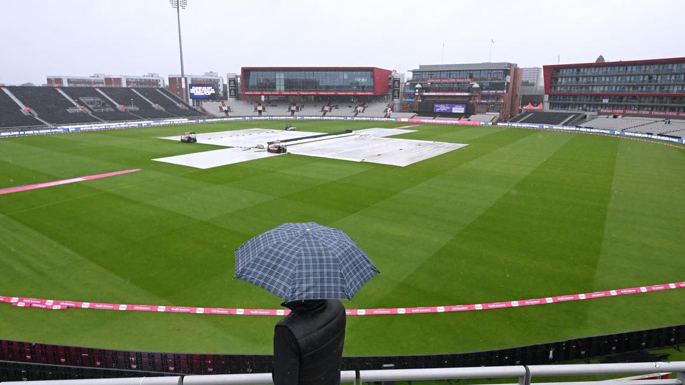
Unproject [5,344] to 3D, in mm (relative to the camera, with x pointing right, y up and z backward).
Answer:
(-8643, -3910, -11316)

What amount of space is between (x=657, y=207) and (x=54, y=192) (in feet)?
118

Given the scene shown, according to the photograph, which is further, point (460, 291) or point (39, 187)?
point (39, 187)

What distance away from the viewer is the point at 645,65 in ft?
263

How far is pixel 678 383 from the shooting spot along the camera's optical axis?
171 inches

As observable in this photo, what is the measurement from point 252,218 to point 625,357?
1637 cm

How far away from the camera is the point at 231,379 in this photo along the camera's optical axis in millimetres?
3991

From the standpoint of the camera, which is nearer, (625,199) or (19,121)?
(625,199)

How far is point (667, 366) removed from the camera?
4043 millimetres

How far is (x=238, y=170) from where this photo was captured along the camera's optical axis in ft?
115

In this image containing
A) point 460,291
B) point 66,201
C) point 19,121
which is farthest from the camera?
point 19,121

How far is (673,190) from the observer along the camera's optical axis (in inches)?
1156

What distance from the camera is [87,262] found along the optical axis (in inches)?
674

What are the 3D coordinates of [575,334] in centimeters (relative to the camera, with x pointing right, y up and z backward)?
(667, -407, -1260)

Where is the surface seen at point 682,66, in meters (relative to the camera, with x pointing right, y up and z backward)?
(57.53, 21.25, -75.17)

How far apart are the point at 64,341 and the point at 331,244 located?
11.1 m

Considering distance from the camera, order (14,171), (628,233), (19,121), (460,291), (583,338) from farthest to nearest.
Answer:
(19,121), (14,171), (628,233), (460,291), (583,338)

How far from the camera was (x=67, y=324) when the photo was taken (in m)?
13.0

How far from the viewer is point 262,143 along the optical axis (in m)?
47.6

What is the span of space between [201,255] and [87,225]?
24.9 feet

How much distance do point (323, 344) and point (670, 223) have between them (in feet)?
82.4

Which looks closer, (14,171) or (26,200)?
(26,200)

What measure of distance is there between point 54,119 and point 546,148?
250ft
